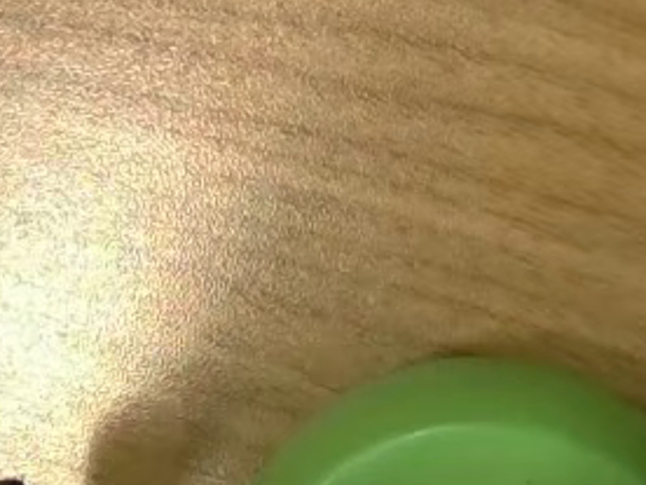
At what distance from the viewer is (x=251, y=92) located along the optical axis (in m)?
0.102

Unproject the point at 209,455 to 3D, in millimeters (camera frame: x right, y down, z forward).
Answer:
(-12, 24, 107)

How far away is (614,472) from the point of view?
8.0cm

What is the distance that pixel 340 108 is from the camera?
0.100 m

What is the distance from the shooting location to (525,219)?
0.097m

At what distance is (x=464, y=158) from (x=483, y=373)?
0.023 m

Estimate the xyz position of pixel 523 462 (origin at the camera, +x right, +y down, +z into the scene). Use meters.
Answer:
(0.018, 0.020, 0.081)

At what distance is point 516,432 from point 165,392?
43 millimetres

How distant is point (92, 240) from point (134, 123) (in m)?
0.014

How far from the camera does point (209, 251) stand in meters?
0.104

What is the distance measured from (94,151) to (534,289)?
0.167ft

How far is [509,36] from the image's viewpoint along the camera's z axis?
9.5 cm

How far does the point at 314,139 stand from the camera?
0.101 m

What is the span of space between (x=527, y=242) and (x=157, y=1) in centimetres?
4.8

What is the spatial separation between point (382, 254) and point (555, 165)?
0.070ft

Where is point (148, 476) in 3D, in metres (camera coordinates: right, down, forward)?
(-0.019, 0.026, 0.109)

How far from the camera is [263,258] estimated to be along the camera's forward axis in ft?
0.339

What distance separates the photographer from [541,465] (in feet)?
0.265
